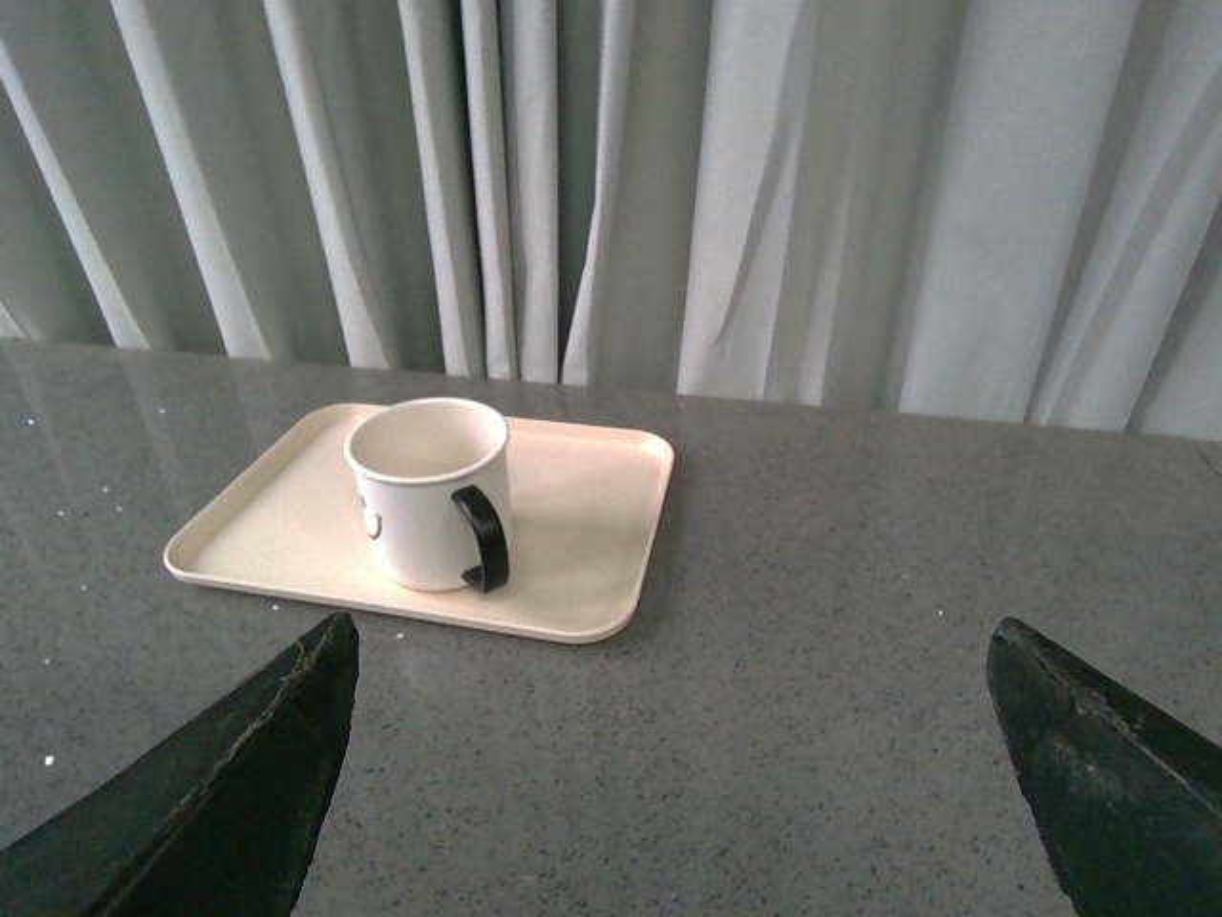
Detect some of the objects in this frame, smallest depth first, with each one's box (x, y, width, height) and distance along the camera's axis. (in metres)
1. white mug: [344, 397, 168, 195], 0.479 m
2. white curtain: [0, 0, 1222, 439], 0.533 m
3. beige tray: [164, 405, 510, 239], 0.546 m

